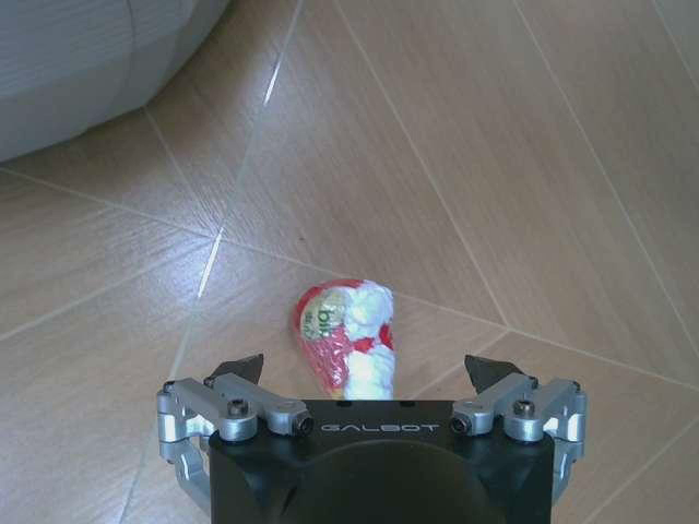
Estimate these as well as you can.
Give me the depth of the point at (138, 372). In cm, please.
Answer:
The distance between the lens and the point at (138, 372) is 23.7 centimetres.
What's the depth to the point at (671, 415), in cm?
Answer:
In this image, the depth of the point at (671, 415) is roughly 31.6 centimetres.
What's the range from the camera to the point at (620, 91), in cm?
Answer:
From the viewpoint of this photo, the point at (620, 91) is 34.6 centimetres away.
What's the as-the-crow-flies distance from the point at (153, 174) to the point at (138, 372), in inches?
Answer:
The point at (153, 174) and the point at (138, 372) sit about 4.5 inches from each other.
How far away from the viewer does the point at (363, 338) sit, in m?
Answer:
The camera sees the point at (363, 338) at a depth of 0.221 metres.
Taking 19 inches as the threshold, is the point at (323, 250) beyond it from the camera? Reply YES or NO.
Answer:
NO
